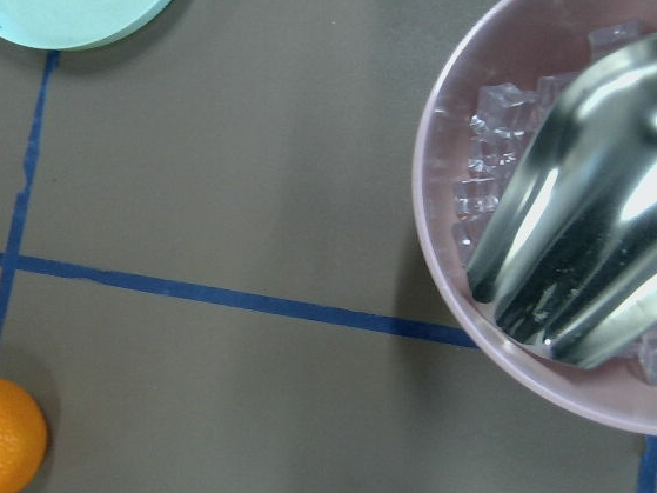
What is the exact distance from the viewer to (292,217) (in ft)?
1.106

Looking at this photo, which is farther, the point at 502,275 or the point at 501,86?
the point at 501,86

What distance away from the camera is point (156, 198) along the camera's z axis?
1.157ft

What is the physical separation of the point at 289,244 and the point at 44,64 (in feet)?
0.707

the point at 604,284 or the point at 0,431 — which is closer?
the point at 604,284

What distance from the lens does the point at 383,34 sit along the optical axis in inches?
13.36

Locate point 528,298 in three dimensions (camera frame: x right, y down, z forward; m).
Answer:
(0.093, 0.024, 0.252)

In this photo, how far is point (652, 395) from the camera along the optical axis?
0.244m

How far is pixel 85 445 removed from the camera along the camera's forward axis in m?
0.345

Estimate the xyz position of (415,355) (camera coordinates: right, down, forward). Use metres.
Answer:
(0.051, 0.064, 0.316)

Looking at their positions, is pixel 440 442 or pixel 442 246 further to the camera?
pixel 440 442

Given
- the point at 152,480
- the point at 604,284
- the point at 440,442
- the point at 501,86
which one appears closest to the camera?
the point at 604,284

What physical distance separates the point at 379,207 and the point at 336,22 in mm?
122

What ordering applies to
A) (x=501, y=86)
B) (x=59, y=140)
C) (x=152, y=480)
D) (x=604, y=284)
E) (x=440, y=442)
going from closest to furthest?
(x=604, y=284) → (x=501, y=86) → (x=440, y=442) → (x=152, y=480) → (x=59, y=140)

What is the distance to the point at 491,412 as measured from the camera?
30.7 cm

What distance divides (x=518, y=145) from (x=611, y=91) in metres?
0.061

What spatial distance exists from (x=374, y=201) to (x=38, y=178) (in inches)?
8.93

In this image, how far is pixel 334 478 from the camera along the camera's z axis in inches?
12.48

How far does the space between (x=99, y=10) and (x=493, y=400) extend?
356mm

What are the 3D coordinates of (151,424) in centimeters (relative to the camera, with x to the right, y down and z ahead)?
(-11.0, 11.0, 33.9)

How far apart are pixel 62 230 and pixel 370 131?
8.34 inches

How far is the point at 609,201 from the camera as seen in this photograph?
0.769ft

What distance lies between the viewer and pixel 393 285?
1.059 ft
